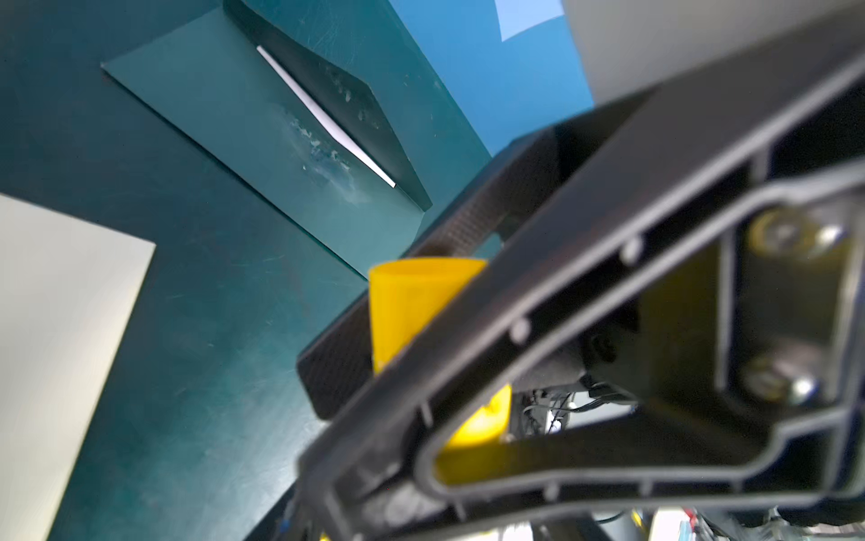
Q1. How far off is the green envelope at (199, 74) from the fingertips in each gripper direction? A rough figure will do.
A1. left 0.15 meters, then up 0.12 meters, then forward 0.18 meters

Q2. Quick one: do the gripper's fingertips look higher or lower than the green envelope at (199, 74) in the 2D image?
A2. lower

